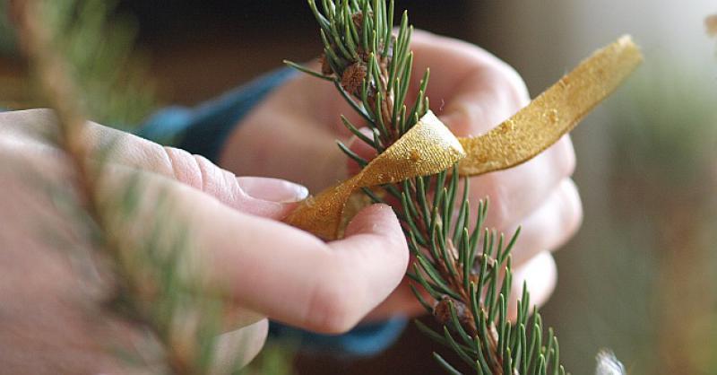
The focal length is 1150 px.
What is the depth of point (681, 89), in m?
0.259
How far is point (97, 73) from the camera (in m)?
0.144
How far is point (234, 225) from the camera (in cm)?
18.8
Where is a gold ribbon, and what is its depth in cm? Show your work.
Location: (479, 149)
Opposite edges: (288, 222), (640, 60)
Size in pixels = √((640 - 288)² + (222 - 60)²) = 387 px
True size ≈ 8.0 cm
Depth = focal length · true size / size in pixels = 1150 · 8.0 / 387 = 23.8 cm
